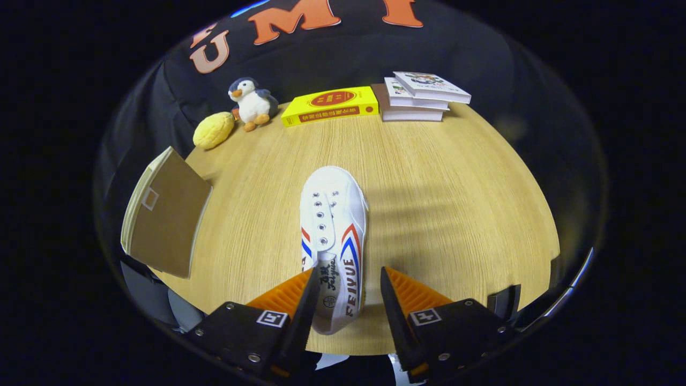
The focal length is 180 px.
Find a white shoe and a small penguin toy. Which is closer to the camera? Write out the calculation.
White shoe: pixel (333, 236), depth: about 17.3 cm
Small penguin toy: pixel (251, 103), depth: about 41.6 cm
Depths: 17.3 < 41.6
Closer: white shoe
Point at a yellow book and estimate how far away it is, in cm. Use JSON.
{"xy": [329, 105], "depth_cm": 39.8}
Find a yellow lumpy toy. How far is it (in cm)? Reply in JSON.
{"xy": [213, 130], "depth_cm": 42.1}
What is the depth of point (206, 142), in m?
0.435
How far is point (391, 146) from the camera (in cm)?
32.8
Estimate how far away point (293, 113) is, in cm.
40.5
